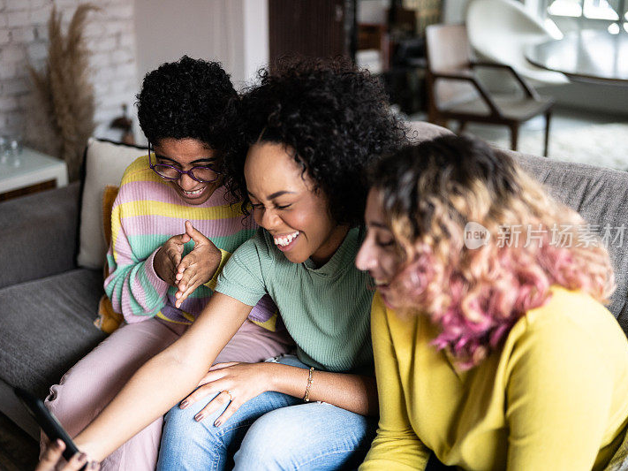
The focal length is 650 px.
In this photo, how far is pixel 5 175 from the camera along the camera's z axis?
2.62 meters

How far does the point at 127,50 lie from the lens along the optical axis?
3631 mm

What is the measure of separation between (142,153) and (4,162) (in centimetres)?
111

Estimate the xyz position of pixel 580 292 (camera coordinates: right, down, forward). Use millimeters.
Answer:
(383, 82, 941)

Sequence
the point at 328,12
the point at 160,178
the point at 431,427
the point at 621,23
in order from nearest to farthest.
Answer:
the point at 431,427 < the point at 160,178 < the point at 328,12 < the point at 621,23

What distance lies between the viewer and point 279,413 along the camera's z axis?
126cm

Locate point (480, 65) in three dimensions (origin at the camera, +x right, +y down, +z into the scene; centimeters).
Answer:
(106, -108, 418)

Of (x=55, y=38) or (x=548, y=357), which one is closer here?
(x=548, y=357)

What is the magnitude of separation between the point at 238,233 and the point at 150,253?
0.77ft

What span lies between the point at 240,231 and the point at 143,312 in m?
0.32

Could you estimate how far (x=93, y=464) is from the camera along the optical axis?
1.10 meters

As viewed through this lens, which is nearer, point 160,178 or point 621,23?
point 160,178

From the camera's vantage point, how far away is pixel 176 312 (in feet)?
5.39

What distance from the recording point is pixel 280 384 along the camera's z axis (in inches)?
52.1

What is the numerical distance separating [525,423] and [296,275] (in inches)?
23.0

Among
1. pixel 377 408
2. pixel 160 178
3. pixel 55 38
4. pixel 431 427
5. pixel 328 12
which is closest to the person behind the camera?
pixel 431 427

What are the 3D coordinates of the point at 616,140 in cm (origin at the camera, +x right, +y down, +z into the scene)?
(215, -68, 467)

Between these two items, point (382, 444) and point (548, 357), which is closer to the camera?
point (548, 357)

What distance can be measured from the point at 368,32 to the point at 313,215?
3.86 meters

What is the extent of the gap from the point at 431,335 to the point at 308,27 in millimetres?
2811

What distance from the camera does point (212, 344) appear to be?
1.31 meters

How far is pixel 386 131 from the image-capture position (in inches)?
47.7

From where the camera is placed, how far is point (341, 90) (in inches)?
46.3
